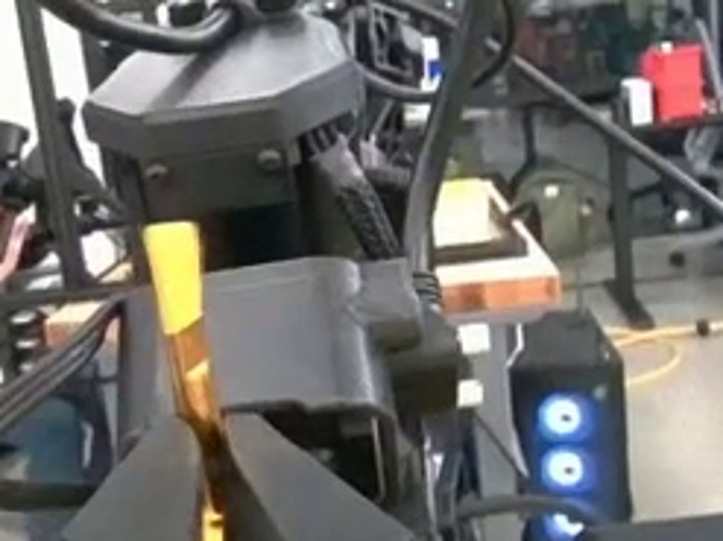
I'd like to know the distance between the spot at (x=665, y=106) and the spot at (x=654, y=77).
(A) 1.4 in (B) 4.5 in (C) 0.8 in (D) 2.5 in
(B) 4.5 in
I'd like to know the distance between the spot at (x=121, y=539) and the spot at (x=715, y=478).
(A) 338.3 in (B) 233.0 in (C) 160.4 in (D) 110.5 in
(D) 110.5 in
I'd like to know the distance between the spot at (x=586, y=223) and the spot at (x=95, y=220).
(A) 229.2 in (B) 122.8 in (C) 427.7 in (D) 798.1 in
(B) 122.8 in
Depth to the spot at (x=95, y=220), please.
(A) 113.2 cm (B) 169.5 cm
(B) 169.5 cm
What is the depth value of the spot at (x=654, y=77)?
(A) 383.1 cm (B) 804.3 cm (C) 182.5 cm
(A) 383.1 cm
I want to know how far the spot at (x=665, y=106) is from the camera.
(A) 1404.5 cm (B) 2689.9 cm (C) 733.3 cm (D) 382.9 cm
(D) 382.9 cm
